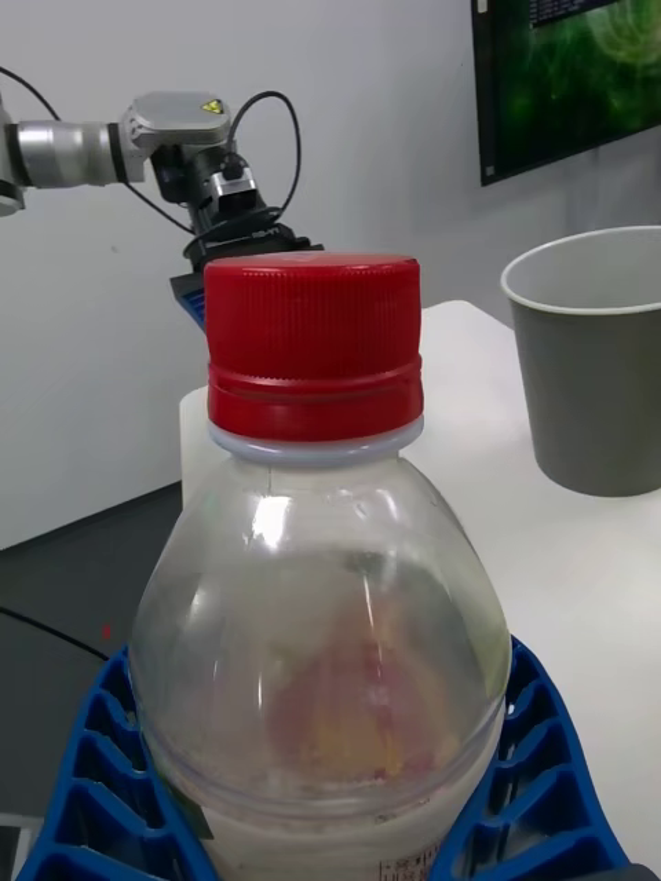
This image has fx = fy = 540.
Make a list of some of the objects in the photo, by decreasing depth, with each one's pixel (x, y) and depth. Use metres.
monitor screen: [557, 79]; 1.471 m
gray paper cup: [587, 307]; 0.628 m

